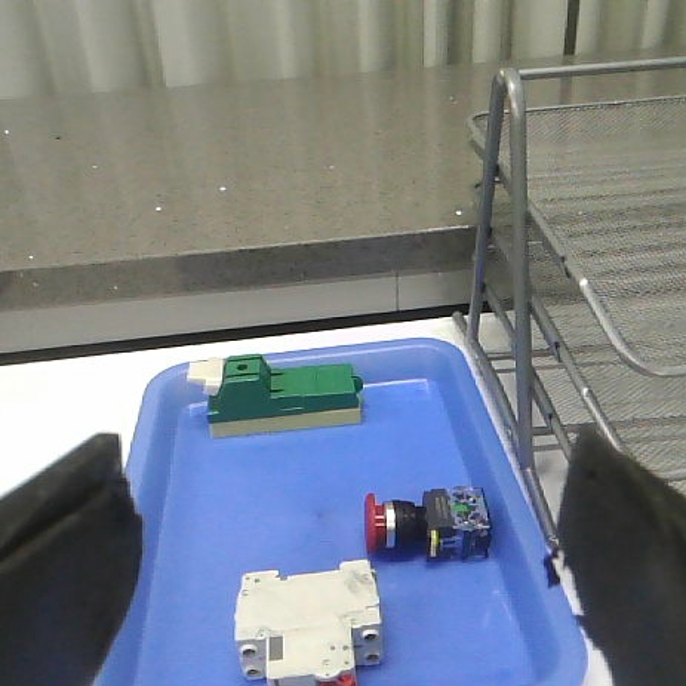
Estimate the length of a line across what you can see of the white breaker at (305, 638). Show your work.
True size ~ 7.4 cm
Edges: (237, 647), (382, 630)
Apparent size = sqrt((382 - 237)**2 + (647 - 630)**2) = 146 px
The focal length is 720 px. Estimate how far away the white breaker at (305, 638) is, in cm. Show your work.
Distance = focal length * true size / apparent size = 720 * 7.4 / 146 = 36.5 cm
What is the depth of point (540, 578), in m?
0.404
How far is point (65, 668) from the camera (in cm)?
8.5
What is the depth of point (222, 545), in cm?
47.0
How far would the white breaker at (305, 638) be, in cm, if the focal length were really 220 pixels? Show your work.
Distance = focal length * true size / apparent size = 220 * 7.4 / 146 = 11.2 cm
